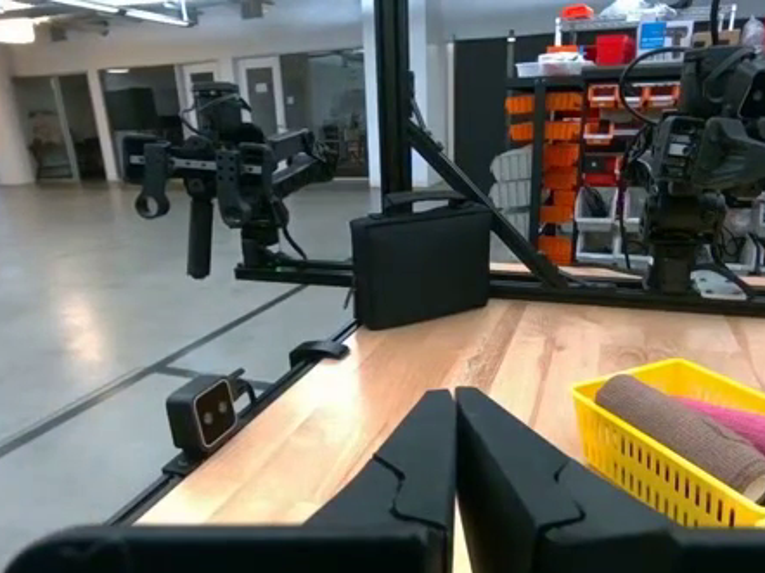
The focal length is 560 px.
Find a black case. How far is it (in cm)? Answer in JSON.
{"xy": [421, 251], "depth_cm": 68.9}
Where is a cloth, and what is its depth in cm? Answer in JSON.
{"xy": [722, 452], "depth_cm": 32.7}
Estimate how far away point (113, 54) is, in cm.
494.7
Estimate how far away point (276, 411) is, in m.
0.51
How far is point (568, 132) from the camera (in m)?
2.40
